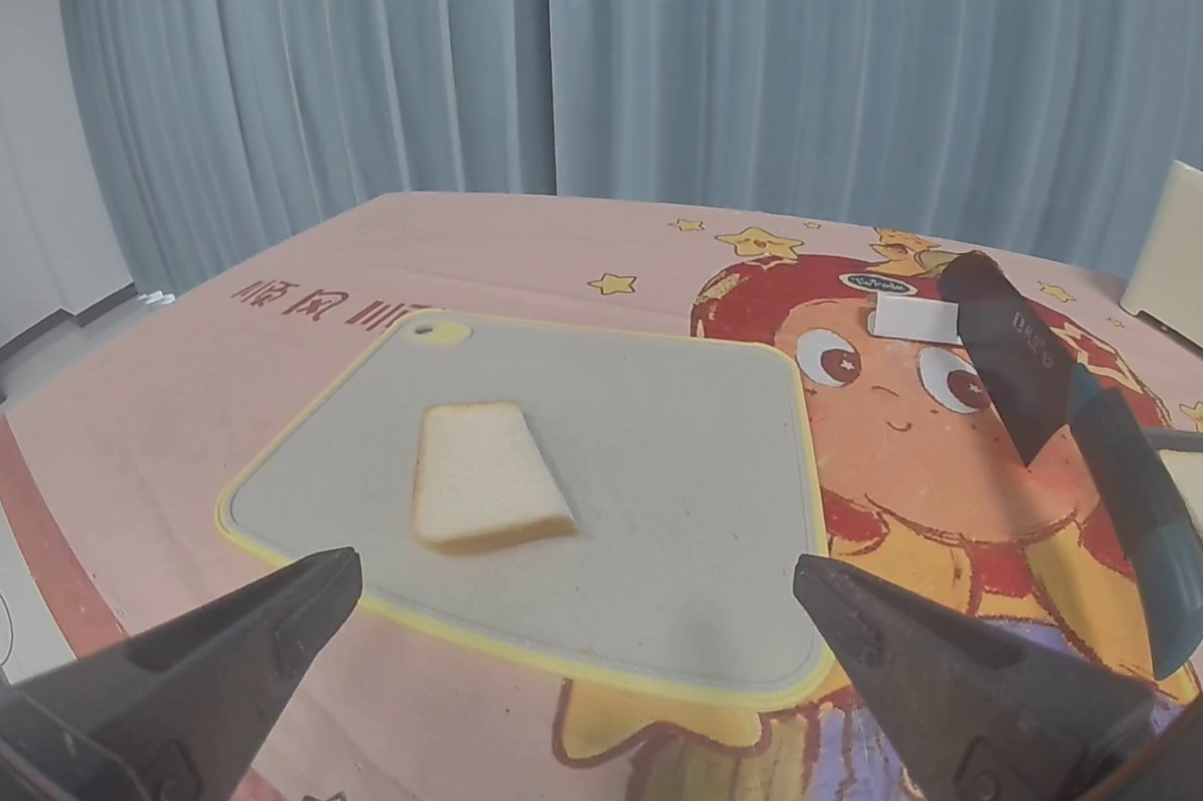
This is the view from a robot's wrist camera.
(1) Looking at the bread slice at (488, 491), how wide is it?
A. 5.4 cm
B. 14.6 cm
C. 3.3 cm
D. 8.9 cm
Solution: A
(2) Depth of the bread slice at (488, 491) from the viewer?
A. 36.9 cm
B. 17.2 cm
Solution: B
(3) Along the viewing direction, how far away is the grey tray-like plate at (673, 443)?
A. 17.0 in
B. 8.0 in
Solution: B
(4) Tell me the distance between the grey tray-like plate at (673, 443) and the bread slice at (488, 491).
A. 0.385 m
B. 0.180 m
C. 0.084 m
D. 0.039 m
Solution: C
